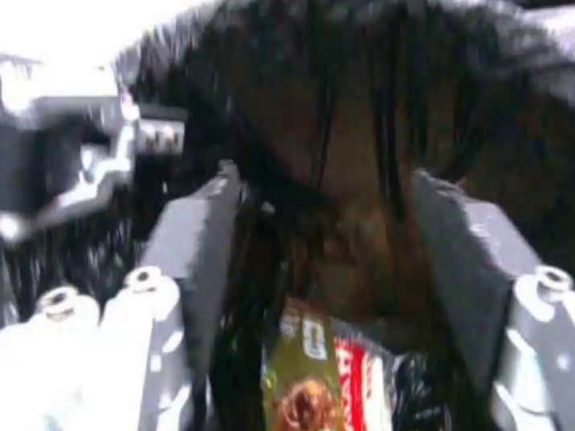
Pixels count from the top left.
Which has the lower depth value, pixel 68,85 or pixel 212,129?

Pixel 68,85.

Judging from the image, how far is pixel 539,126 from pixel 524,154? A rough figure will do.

13 millimetres.

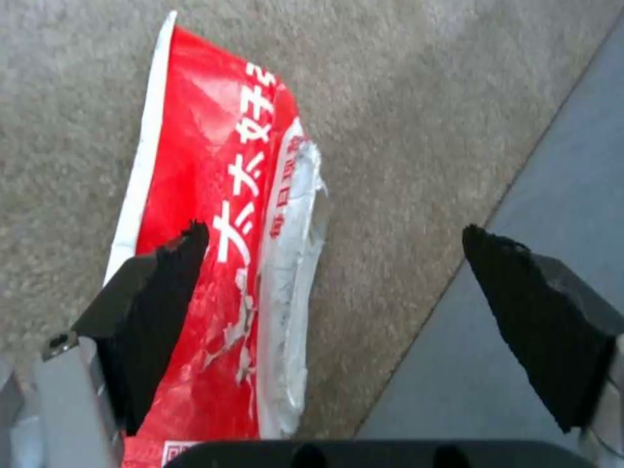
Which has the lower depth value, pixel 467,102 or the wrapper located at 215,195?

The wrapper located at 215,195.

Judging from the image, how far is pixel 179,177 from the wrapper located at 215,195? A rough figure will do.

17 millimetres.

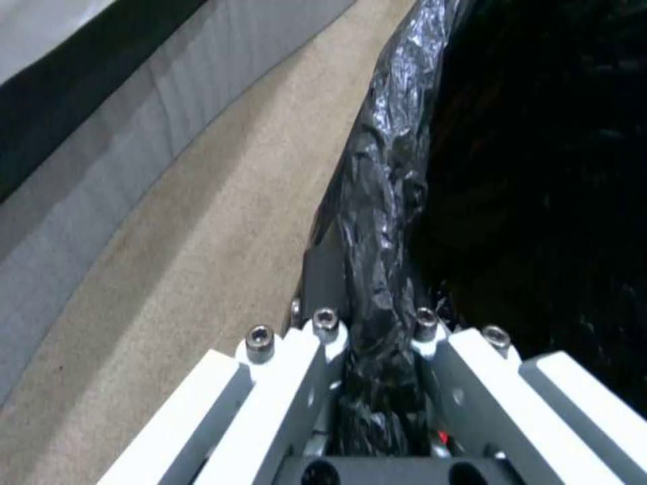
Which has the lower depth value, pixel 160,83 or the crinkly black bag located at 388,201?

The crinkly black bag located at 388,201.

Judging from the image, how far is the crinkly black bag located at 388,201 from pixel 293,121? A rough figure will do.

585 millimetres.

